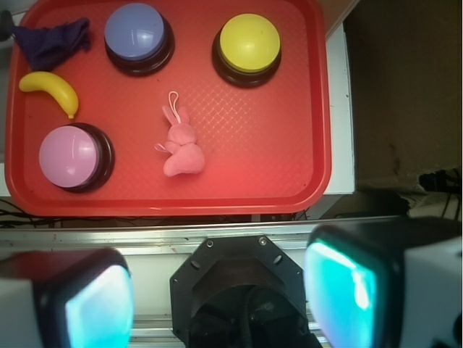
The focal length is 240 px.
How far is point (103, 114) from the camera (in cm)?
29.6
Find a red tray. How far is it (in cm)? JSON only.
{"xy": [289, 167], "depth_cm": 29.9}
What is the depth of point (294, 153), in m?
0.300
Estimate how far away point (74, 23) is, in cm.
28.9
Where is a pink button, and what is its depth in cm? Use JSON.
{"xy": [72, 156], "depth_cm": 25.9}
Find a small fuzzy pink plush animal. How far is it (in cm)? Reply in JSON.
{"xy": [181, 148], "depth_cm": 26.0}
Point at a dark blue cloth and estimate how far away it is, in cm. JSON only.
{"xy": [53, 40], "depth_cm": 28.1}
